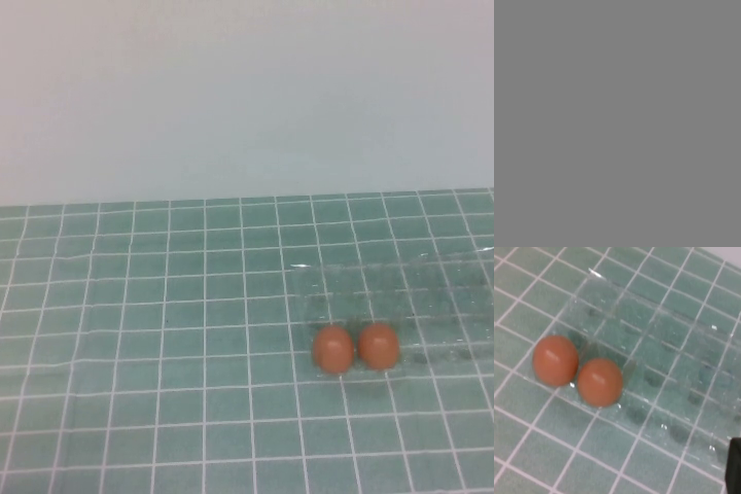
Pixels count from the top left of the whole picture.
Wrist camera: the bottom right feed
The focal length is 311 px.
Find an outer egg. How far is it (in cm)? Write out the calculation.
Position in the image: (556, 361)
Opposite edges: (555, 335), (555, 386)
Size in the image = 386 - 335 = 51 px
Actual size ≈ 4.9 cm
Distance from the camera = focal length × actual size / size in the image = 311 × 4.9 / 51 = 29.9 cm
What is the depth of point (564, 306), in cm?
36.9
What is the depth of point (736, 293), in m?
0.424
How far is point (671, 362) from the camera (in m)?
0.361
